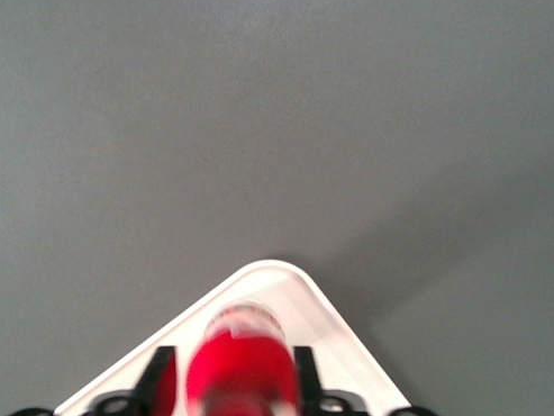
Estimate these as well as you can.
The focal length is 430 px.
Tell me if the spot at <241, 382> is farther away than the spot at pixel <89, 207>. Yes or no? Answer: No
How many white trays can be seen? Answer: One
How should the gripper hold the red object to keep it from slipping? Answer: Grip both sides evenly and gently
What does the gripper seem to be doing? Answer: Placing or picking up a red object
Measure how far the tray at <341, 337> and the spot at pixel <325, 125> are from each other. (Unit: mm) Answer: 139 millimetres
